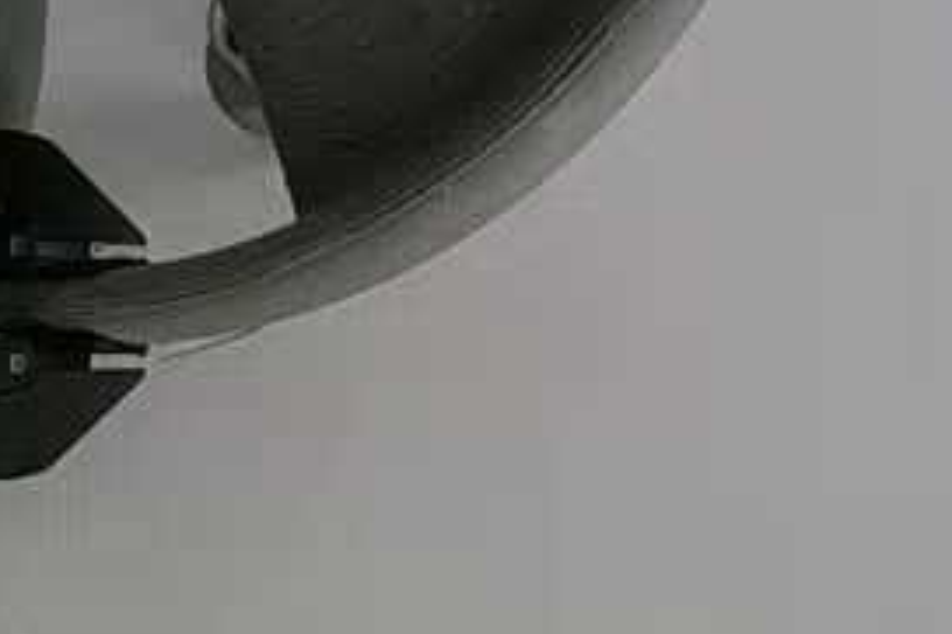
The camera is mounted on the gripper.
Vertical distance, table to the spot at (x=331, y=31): 24.2 centimeters
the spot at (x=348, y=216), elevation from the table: 26.3 centimeters
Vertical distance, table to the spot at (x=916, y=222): 0.0 centimeters
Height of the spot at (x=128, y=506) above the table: 0.0 centimeters
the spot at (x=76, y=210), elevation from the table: 25.5 centimeters
